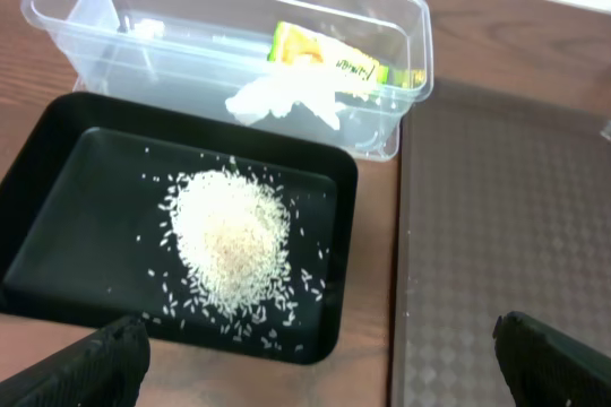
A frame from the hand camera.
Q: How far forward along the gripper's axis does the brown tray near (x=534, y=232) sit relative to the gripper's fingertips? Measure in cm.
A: 25.8
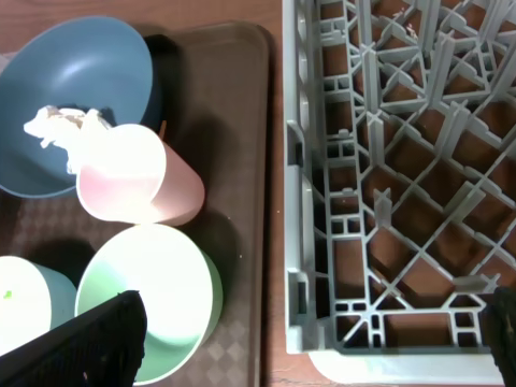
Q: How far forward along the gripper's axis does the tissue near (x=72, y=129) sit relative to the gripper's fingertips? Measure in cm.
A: 27.4
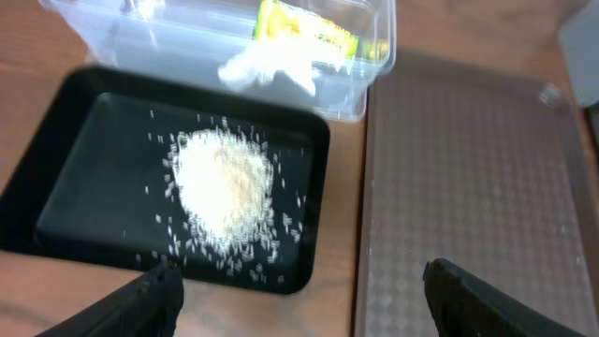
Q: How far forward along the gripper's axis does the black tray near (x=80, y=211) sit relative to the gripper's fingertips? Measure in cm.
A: 17.3
